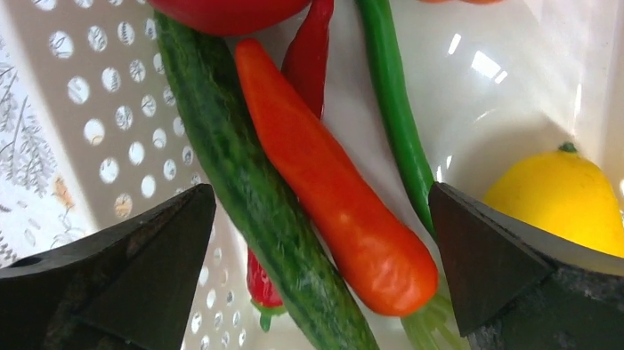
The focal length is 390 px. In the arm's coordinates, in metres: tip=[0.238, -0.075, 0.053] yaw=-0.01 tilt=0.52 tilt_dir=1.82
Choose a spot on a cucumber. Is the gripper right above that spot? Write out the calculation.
Cucumber: at (252, 190)
Where the gripper would land: (322, 187)
Offset right in the image ≈ -0.028 m
Offset up in the image ≈ -0.002 m
Image right, in the arm's axes = (cos(yaw), sin(yaw)) = (cos(-0.01), sin(-0.01)) = (1.000, -0.010)
Image up, in the arm's axes = (-sin(yaw), cos(yaw)) = (0.010, 1.000)
Move = offset right × image right + offset up × image up = -0.028 × (1.000, -0.010) + (-0.002) × (0.010, 1.000) = (-0.028, -0.002) m
Goal = tip + move = (0.238, -0.075) + (-0.028, -0.002) = (0.210, -0.077) m
Distance to move = √((-0.028)² + (-0.002)²) = 0.028 m
Lined up (within 0.02 m)? 0.028 ≥ 0.02, so no
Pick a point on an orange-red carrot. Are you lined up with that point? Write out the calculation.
Orange-red carrot: at (381, 254)
Where the gripper would land: (322, 187)
Offset right in the image ≈ 0.025 m
Offset up in the image ≈ -0.032 m
Image right, in the arm's axes = (cos(yaw), sin(yaw)) = (cos(-0.01), sin(-0.01)) = (1.000, -0.010)
Image up, in the arm's axes = (-sin(yaw), cos(yaw)) = (0.010, 1.000)
Move = offset right × image right + offset up × image up = 0.025 × (1.000, -0.010) + (-0.032) × (0.010, 1.000) = (0.025, -0.032) m
Goal = tip + move = (0.238, -0.075) + (0.025, -0.032) = (0.263, -0.107) m
Distance to move = √(0.025² + (-0.032)²) = 0.041 m
Lined up (within 0.02 m)? 0.041 ≥ 0.02, so no
